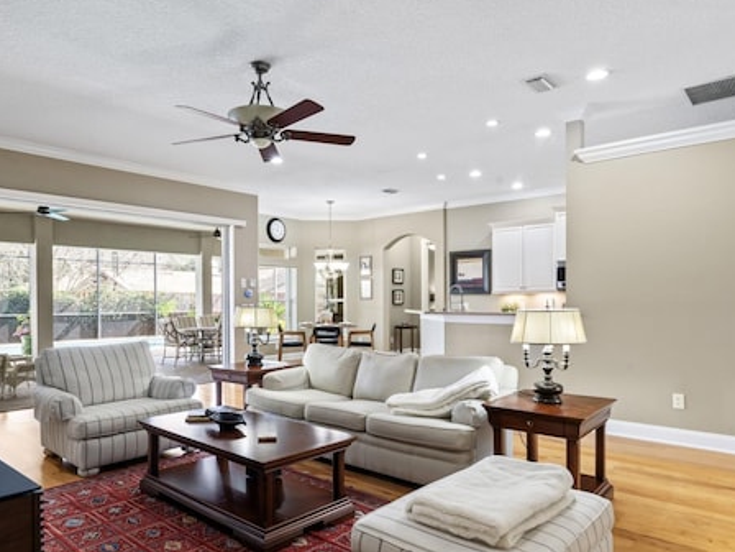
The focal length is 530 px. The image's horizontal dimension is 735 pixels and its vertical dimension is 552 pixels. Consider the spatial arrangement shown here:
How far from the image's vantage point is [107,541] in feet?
8.63

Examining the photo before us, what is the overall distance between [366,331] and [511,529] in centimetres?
791

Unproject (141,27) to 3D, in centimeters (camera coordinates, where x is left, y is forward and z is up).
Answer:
(136, 317, 149)

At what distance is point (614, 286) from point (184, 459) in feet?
13.1

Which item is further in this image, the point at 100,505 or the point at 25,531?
the point at 100,505

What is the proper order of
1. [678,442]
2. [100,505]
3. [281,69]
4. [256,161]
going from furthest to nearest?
[256,161] → [678,442] → [281,69] → [100,505]

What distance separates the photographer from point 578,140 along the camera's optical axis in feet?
16.7

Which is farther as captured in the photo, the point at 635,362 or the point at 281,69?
the point at 635,362

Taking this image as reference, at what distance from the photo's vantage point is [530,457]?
3.60 metres

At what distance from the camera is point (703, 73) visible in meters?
4.09

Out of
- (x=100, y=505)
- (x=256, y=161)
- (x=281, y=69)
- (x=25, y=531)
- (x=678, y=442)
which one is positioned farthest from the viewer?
(x=256, y=161)

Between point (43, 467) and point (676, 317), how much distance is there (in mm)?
5239

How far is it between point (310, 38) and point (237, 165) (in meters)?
3.36

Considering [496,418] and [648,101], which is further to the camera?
[648,101]

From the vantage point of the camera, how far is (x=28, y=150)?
5428 millimetres

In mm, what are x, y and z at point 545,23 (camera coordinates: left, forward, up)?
(-1056, 3290, 1501)

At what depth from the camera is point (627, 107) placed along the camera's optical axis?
479 centimetres

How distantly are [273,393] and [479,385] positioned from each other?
180cm

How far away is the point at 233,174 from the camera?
275 inches

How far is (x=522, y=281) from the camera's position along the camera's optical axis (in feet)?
27.9

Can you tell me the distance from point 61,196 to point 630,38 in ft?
18.1

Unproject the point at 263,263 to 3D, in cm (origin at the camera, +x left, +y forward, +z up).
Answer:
(208, 1033, 23)

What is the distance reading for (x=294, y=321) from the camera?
10.9 meters
